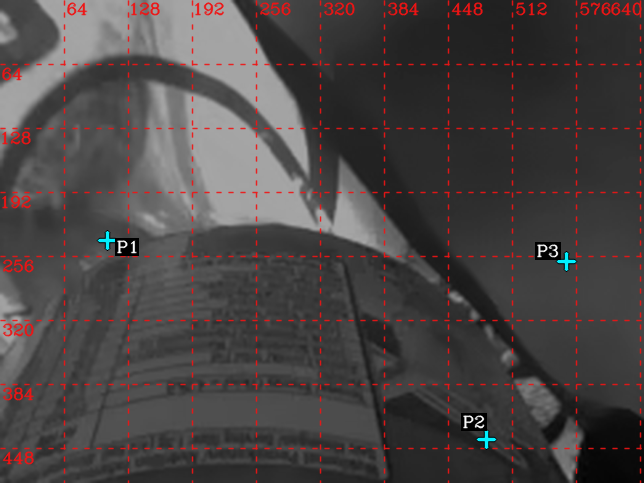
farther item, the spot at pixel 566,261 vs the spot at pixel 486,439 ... spot at pixel 566,261
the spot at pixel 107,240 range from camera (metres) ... 0.22
